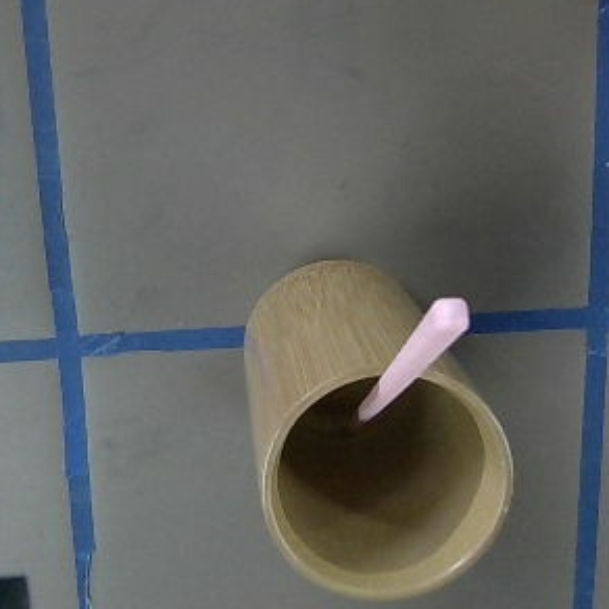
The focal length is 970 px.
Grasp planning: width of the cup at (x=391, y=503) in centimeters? roughly 7.6 cm
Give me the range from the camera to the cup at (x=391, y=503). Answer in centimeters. The camera is 36.6 cm from the cup at (x=391, y=503).
